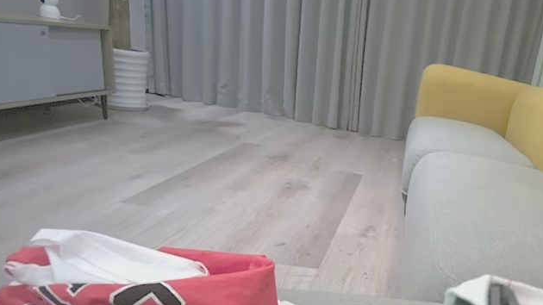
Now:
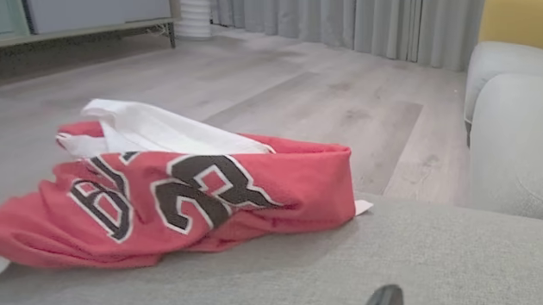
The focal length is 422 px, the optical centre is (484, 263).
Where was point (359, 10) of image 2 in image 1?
[300, 83]
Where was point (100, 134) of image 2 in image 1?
[46, 262]
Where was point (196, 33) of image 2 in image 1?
[131, 103]
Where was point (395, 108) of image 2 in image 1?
[334, 179]
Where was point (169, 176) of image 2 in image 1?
[111, 304]
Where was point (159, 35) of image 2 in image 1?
[90, 105]
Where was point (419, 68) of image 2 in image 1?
[359, 137]
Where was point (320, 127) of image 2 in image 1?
[257, 199]
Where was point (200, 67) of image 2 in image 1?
[133, 139]
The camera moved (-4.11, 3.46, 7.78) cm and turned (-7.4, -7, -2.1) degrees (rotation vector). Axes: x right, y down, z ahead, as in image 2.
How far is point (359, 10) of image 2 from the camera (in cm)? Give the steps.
Same point in image 1: (300, 83)
Lens distortion: small
Without the rotation = (300, 83) rotated by (7.4, 7, 2.1) degrees = (356, 18)
Parallax in y = 18 − 10 = 8 px, too small to triangulate
Depth ≈ 326.1 cm
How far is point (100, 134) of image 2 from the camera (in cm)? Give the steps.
Same point in image 1: (46, 262)
Lens distortion: too large to triangulate
Depth ≈ 29.7 cm
